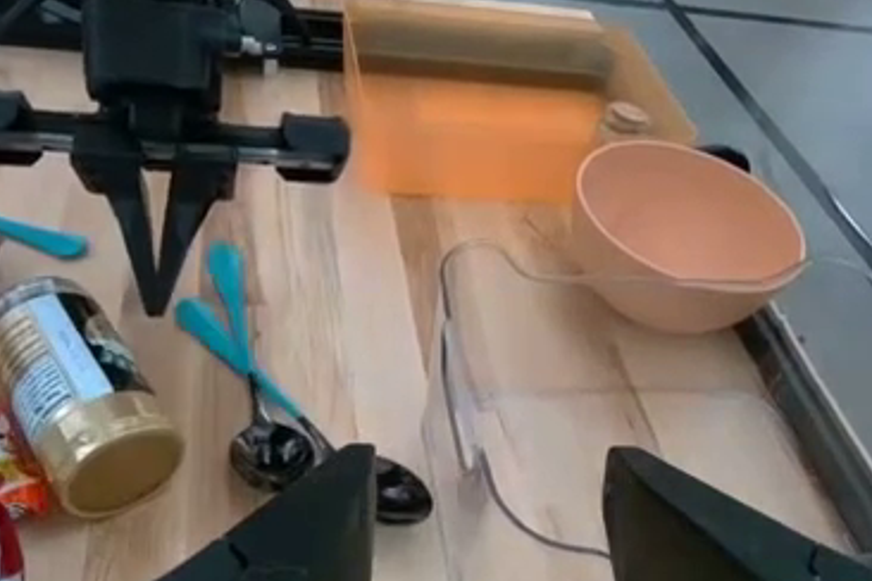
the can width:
2.2 inches
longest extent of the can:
4.7 inches
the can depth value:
12.9 inches
